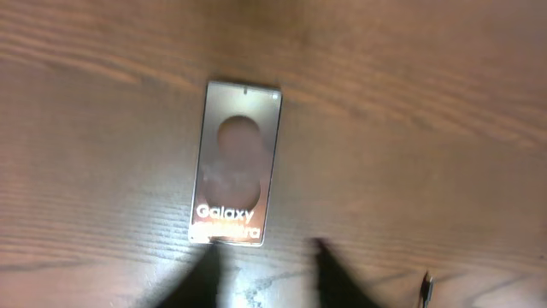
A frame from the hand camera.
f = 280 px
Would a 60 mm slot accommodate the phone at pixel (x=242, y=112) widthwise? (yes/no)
no
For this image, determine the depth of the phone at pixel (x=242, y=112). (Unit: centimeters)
27.7
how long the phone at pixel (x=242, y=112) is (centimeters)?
16.0
